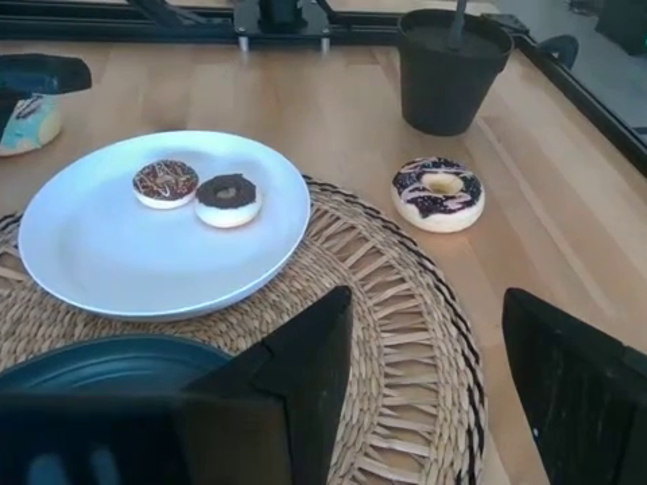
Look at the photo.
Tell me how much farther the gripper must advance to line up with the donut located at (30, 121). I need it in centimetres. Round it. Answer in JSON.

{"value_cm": 30}

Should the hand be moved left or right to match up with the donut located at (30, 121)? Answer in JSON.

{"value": "left"}

